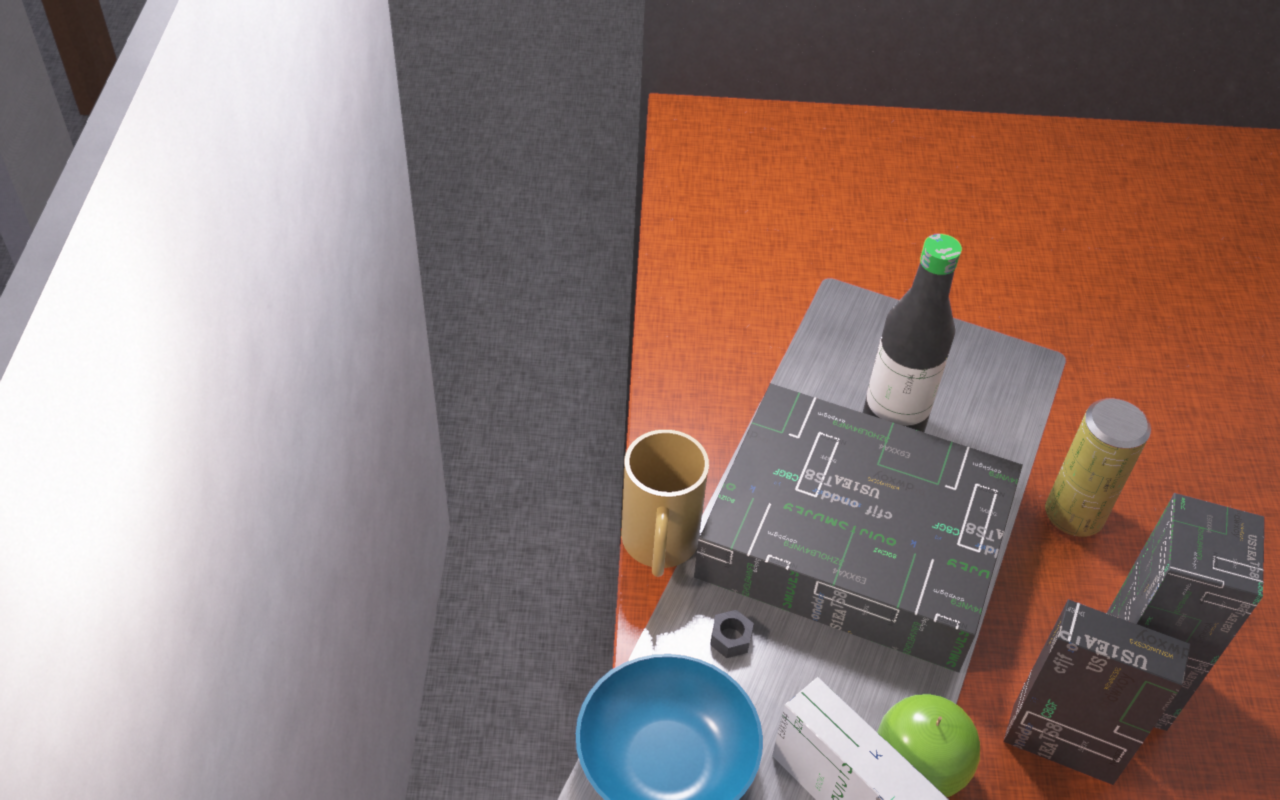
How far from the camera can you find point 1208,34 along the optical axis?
1.502m

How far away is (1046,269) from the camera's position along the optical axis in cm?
142.3

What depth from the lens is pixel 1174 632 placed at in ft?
3.237

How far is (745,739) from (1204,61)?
0.981 metres

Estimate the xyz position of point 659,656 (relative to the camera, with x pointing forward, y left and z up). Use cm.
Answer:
(106.4, -1.5, -20.1)

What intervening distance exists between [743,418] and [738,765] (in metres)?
0.359

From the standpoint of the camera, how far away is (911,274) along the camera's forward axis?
1.411m

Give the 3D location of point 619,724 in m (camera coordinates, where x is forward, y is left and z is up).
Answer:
(1.056, 0.016, -0.253)

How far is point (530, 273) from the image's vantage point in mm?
2727

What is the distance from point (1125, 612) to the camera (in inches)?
40.94

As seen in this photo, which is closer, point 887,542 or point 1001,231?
point 887,542

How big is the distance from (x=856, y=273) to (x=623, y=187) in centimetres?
155.7

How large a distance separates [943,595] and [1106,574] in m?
0.187

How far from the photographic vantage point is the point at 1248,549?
3.129 feet

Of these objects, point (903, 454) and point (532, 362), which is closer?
point (903, 454)

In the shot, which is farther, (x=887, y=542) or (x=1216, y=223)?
(x=1216, y=223)

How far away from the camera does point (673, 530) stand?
1120 mm
